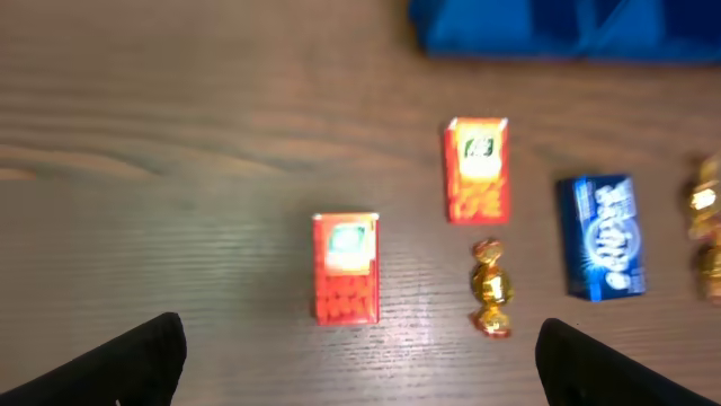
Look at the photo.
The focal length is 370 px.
[INFO] the blue tray located at (514, 26) lateral offset from jaws: Right 90 millimetres
[INFO] fingertip-to-orange box located at (477, 135) distance: 170 millimetres
[INFO] L/R of the gold-wrapped candy located at (491, 282) w.r.t. gripper: Right
[INFO] approach-axis distance from the fingertips to the blue tray located at (514, 26): 192 millimetres
[INFO] the gold-wrapped candy located at (491, 282) axial distance ahead of gripper: 112 millimetres
[INFO] Image vertical correction to aim the jaws at the blue tray located at (514, 26): Up
